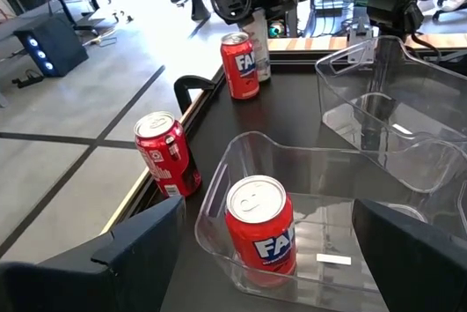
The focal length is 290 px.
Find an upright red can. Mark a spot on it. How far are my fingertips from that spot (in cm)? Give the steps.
Where the fingertips would meet: at (271, 210), depth ≈ 11.0 cm
Upright red can: at (260, 231), depth ≈ 24.2 cm
Ahead = object depth - fingertip depth = 24.2 - 11.0 = 13.2 cm
Right of the fingertips ≈ 0.4 cm
Down from the fingertips ≈ 4.0 cm
Distance = √(ahead² + right² + down²) = √(13.2² + 0.4² + 4.0²) = 13.8 cm
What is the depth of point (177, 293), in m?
0.338
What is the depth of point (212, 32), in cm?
308.4
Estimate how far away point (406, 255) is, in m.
0.076
